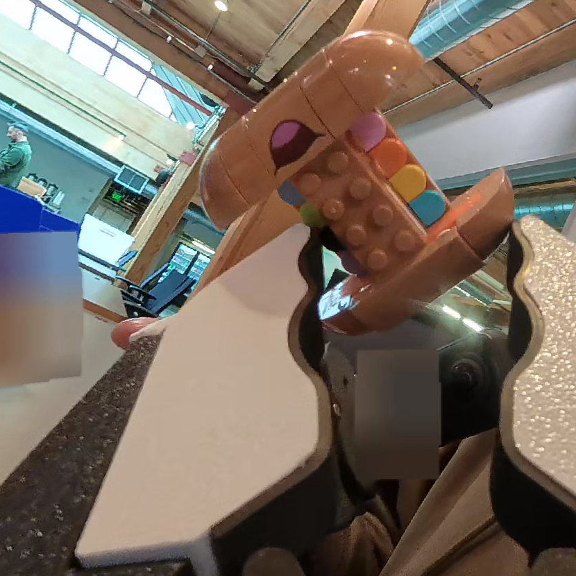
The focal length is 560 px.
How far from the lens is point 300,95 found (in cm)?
12.6

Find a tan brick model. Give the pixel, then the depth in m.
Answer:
(356,182), 0.130 m

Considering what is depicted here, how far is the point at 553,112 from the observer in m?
2.92

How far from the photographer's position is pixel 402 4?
186.0 cm

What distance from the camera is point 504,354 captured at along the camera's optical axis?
0.795 ft

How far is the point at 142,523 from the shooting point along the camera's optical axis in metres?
0.07

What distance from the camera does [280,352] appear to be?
91mm

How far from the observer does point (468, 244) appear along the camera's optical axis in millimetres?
124

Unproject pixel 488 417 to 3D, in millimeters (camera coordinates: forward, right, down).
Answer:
(246, 94, 60)

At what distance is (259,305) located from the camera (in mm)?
102
